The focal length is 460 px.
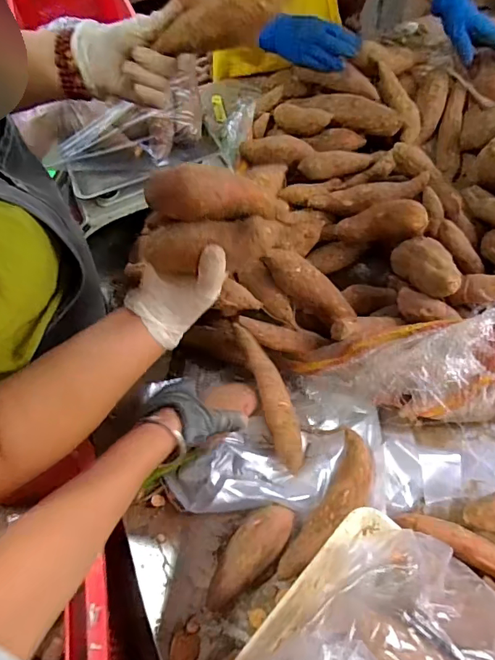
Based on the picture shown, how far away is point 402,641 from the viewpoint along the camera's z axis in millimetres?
277

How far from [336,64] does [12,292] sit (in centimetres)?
69.5

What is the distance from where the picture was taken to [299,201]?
2.439 ft

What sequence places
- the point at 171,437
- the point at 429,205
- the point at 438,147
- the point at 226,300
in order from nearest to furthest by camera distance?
1. the point at 171,437
2. the point at 226,300
3. the point at 429,205
4. the point at 438,147

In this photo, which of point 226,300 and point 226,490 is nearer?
point 226,490

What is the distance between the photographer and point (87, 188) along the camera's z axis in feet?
2.31

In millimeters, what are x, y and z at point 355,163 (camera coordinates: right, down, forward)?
(183, -283, 786)

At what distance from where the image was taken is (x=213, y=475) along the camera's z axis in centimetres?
54.5

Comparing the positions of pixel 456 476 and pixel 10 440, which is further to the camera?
pixel 456 476

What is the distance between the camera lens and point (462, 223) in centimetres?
66.0

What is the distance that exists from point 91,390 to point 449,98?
0.83 meters

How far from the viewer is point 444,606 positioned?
33.0 centimetres

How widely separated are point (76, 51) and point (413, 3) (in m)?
1.12

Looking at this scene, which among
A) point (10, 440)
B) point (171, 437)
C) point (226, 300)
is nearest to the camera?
point (10, 440)

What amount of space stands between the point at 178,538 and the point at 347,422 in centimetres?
24.4

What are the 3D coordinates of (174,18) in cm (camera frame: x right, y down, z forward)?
(-7.6, -32.4, 48.2)

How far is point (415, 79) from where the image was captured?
2.858 feet

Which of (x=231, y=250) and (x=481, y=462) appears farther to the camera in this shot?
(x=481, y=462)

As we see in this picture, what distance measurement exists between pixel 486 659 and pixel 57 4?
2.56 meters

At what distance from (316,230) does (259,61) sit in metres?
0.56

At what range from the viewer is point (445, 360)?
511mm

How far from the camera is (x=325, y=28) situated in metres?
0.79

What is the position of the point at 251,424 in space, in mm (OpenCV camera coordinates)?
(5, 119, 589)
